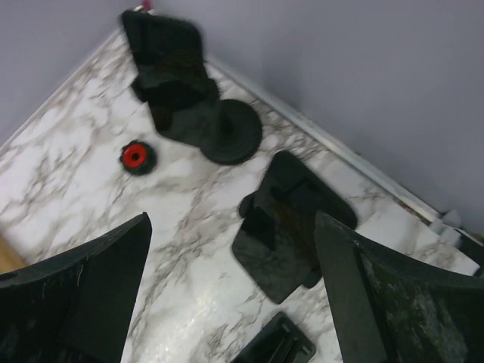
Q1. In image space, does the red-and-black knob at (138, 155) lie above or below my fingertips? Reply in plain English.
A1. In the image, the red-and-black knob at (138, 155) is above the fingertips.

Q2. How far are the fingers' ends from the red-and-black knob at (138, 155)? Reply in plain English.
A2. The fingertips are 373 mm from the red-and-black knob at (138, 155).

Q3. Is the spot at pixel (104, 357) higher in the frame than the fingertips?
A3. No.

